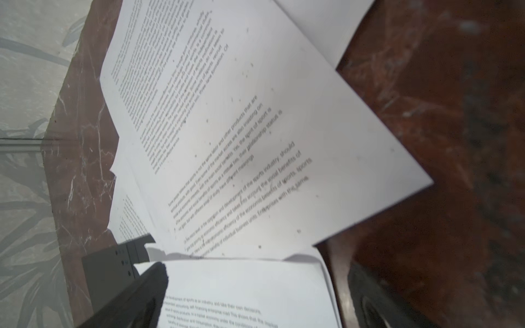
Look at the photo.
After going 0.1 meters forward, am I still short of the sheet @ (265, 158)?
No

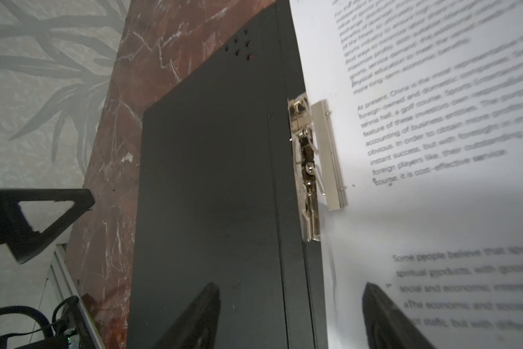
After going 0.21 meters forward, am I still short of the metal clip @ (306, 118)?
No

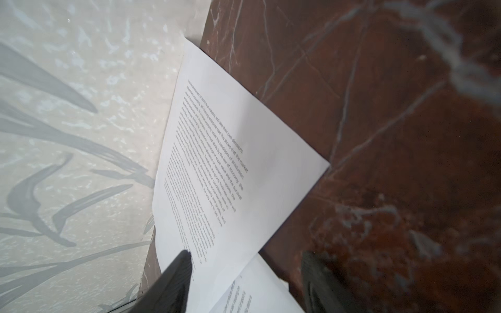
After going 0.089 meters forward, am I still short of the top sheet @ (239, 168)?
No

